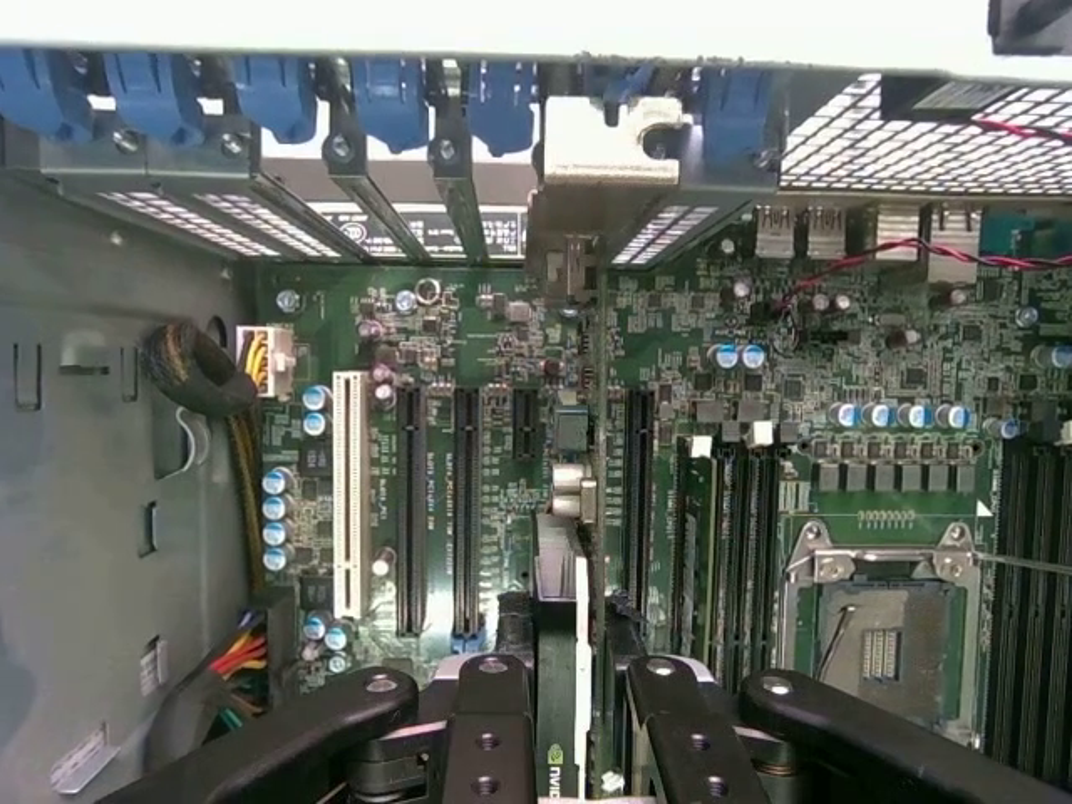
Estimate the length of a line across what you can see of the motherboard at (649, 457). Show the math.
Physical size ≈ 29.6 cm
Edge pixels: (265, 419), (1060, 499)
Apparent size = √((1060 - 265)² + (499 - 419)²) = 799 px
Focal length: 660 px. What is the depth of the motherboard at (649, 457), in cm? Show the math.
Distance from the camera = focal length × physical size / apparent size = 660 × 29.6 / 799 = 24.5 cm
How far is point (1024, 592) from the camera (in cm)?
24.7
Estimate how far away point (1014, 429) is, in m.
0.238
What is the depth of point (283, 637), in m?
0.226
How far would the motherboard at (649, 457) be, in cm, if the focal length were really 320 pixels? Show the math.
Distance from the camera = focal length × physical size / apparent size = 320 × 29.6 / 799 = 11.9 cm
